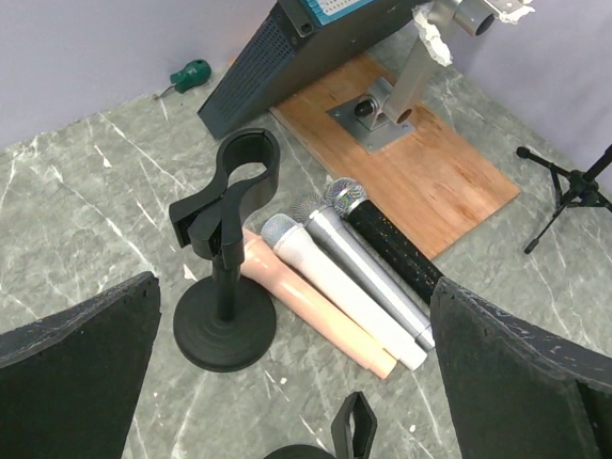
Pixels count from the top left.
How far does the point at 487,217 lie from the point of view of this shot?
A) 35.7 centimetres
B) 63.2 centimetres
B
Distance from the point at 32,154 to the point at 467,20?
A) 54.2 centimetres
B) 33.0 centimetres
A
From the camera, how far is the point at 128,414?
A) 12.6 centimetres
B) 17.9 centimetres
A
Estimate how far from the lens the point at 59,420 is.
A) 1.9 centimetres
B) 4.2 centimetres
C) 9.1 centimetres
C
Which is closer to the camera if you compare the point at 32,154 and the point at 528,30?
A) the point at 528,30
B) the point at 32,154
B
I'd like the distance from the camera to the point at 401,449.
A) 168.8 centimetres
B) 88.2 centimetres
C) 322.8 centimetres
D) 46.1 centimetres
D
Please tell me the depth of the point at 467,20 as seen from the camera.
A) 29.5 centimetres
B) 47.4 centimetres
B
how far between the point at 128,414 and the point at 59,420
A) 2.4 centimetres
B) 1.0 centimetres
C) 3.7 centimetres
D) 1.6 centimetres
C
